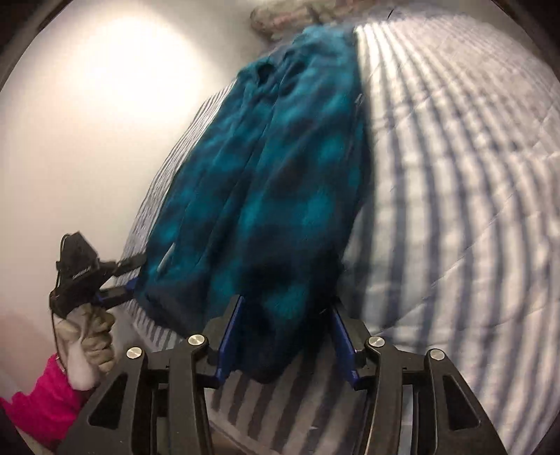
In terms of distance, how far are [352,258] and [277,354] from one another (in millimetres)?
75

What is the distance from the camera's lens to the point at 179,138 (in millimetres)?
593

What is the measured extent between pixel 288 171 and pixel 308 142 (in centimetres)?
2.8

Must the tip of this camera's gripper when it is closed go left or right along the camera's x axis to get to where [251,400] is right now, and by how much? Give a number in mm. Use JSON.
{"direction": "left", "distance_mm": 24}

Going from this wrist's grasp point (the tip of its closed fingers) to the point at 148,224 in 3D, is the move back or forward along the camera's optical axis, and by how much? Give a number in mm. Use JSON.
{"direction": "forward", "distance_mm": 291}

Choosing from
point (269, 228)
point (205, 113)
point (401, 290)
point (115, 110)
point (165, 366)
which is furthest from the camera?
point (205, 113)

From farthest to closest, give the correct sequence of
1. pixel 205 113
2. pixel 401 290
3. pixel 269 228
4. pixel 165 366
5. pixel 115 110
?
pixel 205 113, pixel 115 110, pixel 269 228, pixel 401 290, pixel 165 366

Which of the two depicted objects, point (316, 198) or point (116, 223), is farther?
point (116, 223)

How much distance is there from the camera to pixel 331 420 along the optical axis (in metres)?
0.095

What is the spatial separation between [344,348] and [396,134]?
0.556 feet

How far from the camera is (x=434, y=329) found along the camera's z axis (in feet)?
0.289

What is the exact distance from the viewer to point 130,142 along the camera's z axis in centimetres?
46.4

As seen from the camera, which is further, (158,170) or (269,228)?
(158,170)

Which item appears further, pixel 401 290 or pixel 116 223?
pixel 116 223

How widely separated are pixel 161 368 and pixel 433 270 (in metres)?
0.142

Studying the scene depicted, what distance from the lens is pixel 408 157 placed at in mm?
137

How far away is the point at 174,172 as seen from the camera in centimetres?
45.0

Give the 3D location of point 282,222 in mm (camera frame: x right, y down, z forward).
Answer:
(1, -12, 131)

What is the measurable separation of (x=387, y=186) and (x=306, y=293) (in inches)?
3.75

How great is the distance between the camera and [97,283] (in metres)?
0.246

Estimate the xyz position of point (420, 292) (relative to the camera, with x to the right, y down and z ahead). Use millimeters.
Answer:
(77, 28, 101)

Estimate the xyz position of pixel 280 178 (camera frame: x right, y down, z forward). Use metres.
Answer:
(-0.001, -0.042, 0.140)

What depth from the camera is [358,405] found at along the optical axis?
91 millimetres

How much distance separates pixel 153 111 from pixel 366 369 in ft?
2.500

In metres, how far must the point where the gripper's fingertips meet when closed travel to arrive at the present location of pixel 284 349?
0.030

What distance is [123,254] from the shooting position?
1.537ft

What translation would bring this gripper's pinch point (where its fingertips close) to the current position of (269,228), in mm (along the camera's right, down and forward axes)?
(-8, -45, 4)
